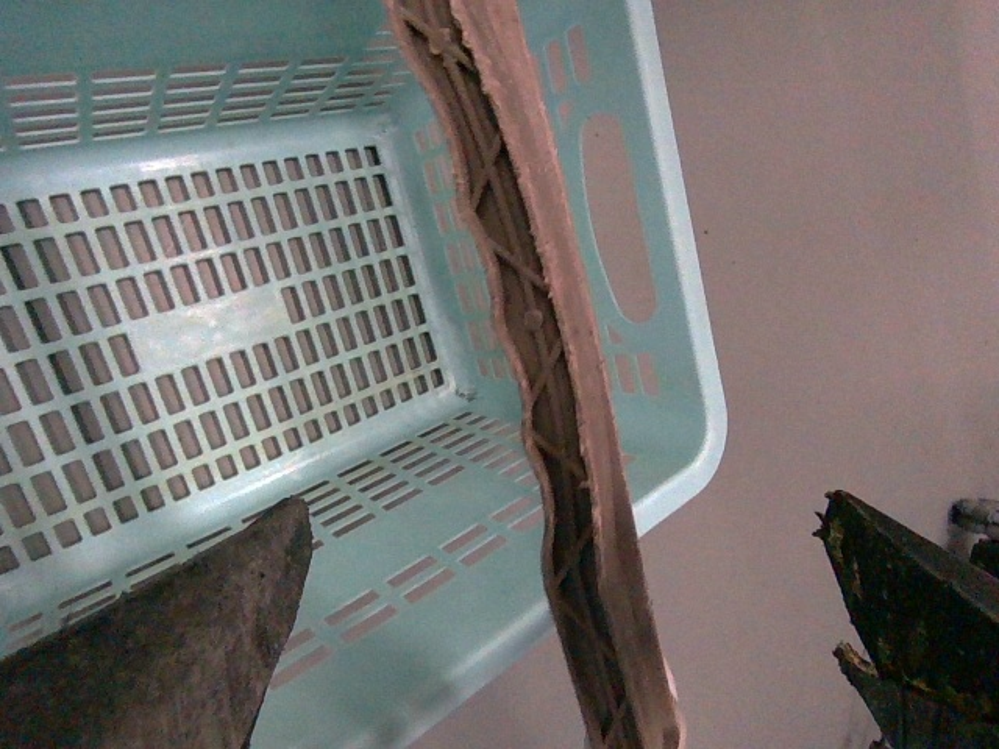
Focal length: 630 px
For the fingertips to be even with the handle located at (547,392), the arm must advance 0.9 centimetres.
